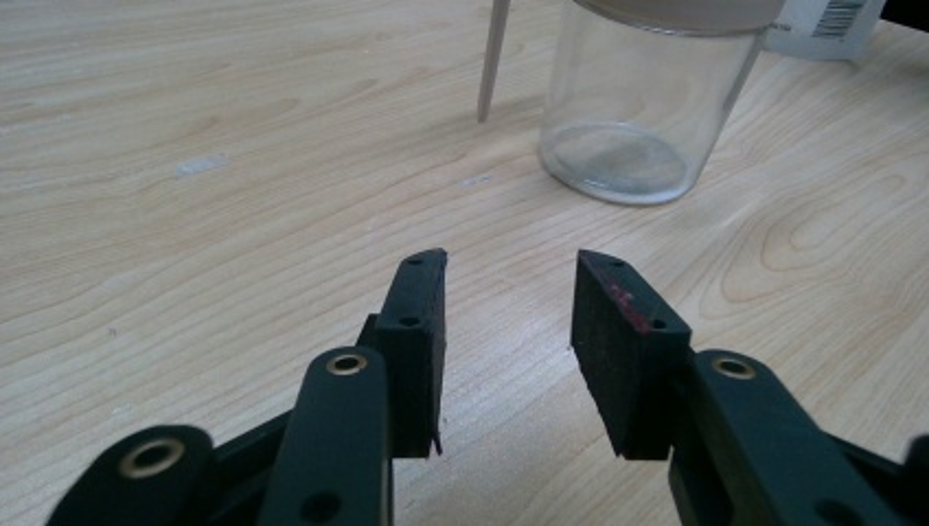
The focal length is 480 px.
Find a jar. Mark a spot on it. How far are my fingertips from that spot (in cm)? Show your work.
Where the fingertips would meet: at (505, 295), depth ≈ 11.4 cm
Jar: at (647, 99), depth ≈ 18.1 cm
Forward = object depth - fingertip depth = 18.1 - 11.4 = 6.7 cm
Right of the fingertips ≈ 6.0 cm
Down from the fingertips ≈ -7.0 cm
Total distance = sqrt(forward^2 + right^2 + down^2) = sqrt(6.7^2 + 6.0^2 + (-7.0)^2) = 11.4 cm
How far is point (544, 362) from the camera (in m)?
0.15
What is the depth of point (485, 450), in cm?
13.2
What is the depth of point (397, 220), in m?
0.20
